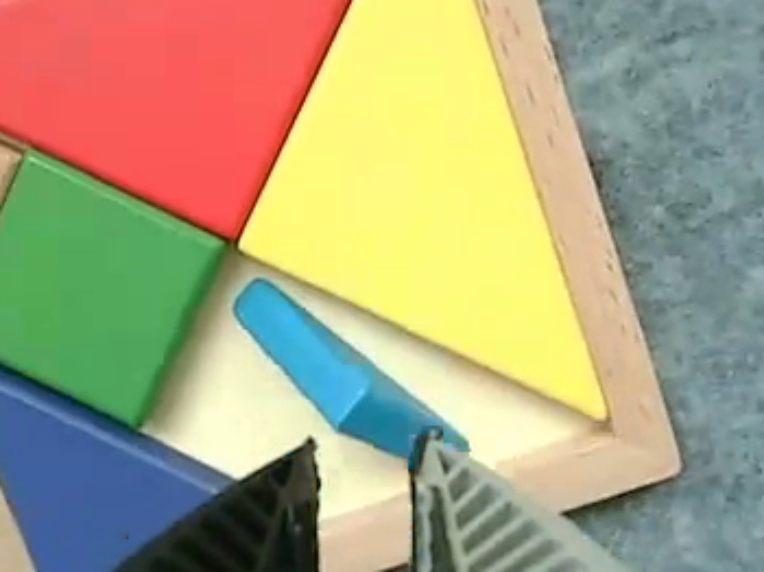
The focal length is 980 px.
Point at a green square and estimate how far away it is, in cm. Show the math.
Pixel: (90, 284)
Opposite edges: (41, 384), (128, 195)
Size in the image = sqrt((128 - 41)^2 + (384 - 195)^2) = 208 px
Actual size ≈ 3.5 cm
Depth = focal length * actual size / size in the image = 980 * 3.5 / 208 = 16.5 cm
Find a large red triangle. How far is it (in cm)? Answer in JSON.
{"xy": [151, 66], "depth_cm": 15.7}
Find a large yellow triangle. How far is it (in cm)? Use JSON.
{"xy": [400, 199], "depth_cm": 15.9}
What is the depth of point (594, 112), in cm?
16.6
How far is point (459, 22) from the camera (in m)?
0.15
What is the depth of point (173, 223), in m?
0.16
